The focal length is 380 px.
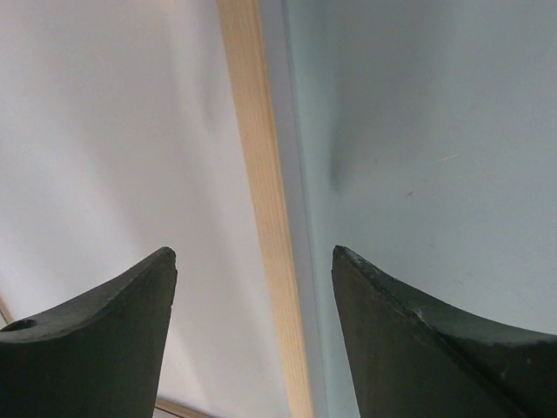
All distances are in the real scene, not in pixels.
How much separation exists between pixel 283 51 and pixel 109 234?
0.527 feet

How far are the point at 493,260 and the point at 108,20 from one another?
188mm

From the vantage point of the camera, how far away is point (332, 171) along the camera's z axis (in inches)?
6.09

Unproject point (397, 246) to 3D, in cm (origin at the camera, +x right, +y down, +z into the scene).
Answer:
(4.9, 1.6, 16.0)

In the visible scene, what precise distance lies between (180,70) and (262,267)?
0.10 metres

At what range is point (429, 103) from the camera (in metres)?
0.13

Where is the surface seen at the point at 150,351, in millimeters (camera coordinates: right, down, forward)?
(-39, 43, 111)

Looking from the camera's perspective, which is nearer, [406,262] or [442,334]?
[442,334]

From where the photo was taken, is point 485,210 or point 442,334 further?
point 485,210

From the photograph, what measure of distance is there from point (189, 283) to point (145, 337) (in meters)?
0.12

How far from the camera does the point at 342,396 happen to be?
214 mm

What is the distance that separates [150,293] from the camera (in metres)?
0.11

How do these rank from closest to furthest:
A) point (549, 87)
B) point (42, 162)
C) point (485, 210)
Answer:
point (549, 87) < point (485, 210) < point (42, 162)

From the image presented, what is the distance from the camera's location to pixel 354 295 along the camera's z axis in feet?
0.39

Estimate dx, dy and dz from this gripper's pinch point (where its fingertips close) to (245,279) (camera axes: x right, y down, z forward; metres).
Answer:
(-0.008, 0.021, 0.053)

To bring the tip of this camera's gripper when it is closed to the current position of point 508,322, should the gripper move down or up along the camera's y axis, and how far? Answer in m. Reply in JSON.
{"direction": "down", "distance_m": 0.029}

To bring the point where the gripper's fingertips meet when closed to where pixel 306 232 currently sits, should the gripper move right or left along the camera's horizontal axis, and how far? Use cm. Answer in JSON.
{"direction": "right", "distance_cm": 2.3}

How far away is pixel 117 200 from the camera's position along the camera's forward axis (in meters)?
0.21

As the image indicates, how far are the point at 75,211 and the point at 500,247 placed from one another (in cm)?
23.2

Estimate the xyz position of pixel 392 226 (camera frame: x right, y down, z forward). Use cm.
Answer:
(4.6, 0.7, 15.7)

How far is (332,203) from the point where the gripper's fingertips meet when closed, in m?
0.04

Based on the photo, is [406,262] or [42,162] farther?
[42,162]

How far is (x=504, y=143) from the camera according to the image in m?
0.13

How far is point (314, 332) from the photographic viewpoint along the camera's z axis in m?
0.19

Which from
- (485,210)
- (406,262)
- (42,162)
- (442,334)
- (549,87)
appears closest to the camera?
(442,334)

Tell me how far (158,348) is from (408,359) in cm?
8.0

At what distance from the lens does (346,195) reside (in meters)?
0.16
